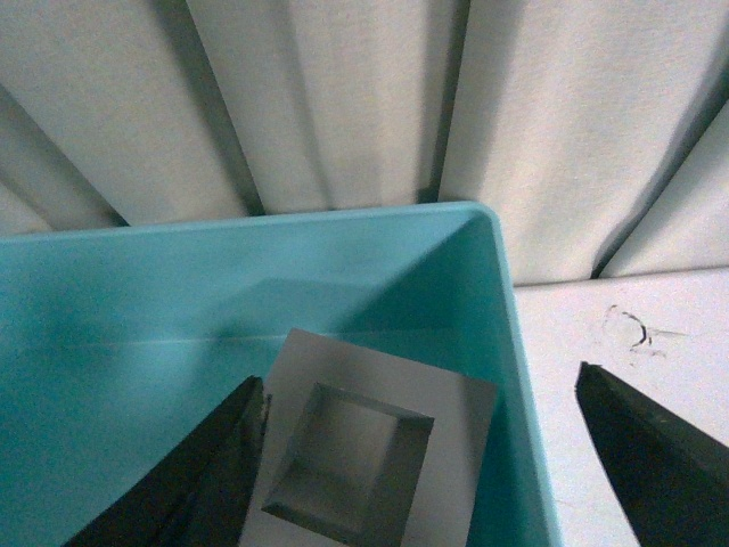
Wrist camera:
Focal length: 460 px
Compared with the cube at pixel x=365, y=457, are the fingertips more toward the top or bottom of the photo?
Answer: top
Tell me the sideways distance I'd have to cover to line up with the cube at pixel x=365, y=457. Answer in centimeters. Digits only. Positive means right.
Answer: -0.8
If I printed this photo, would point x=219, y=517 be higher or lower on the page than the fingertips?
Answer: lower
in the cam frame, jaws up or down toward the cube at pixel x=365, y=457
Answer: down
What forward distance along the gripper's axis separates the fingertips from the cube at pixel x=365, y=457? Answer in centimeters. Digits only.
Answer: 3.7
